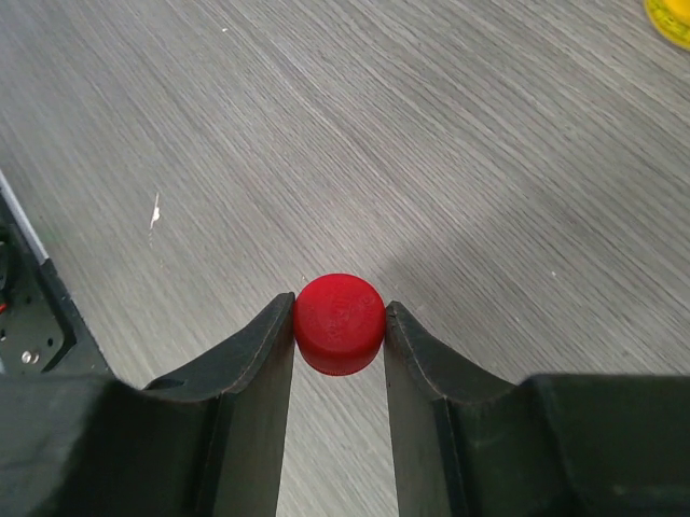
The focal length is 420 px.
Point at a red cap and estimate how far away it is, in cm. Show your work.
Pixel: (339, 309)
Edge pixels: (339, 274), (339, 375)
Size in the image = 375 - 274 = 101 px
Physical size ≈ 3.2 cm
Depth = focal length × physical size / size in the image = 420 × 3.2 / 101 = 13.3 cm
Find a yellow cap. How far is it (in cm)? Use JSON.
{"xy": [672, 18], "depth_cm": 16.4}
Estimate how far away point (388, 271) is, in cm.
21.5
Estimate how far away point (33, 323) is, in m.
0.308
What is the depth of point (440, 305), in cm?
20.4
